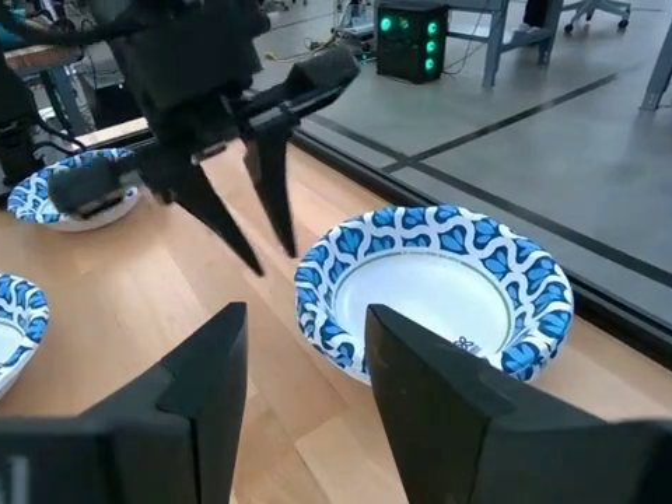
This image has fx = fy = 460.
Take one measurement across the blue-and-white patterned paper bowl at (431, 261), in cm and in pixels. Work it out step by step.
Actual span ≈ 18.4 cm
Opposite edges: (295, 296), (571, 291)
Apparent span = √((571 − 295)² + (296 − 291)²) = 276 px
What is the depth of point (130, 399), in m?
0.06
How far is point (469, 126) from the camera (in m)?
2.61
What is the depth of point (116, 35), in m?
0.23
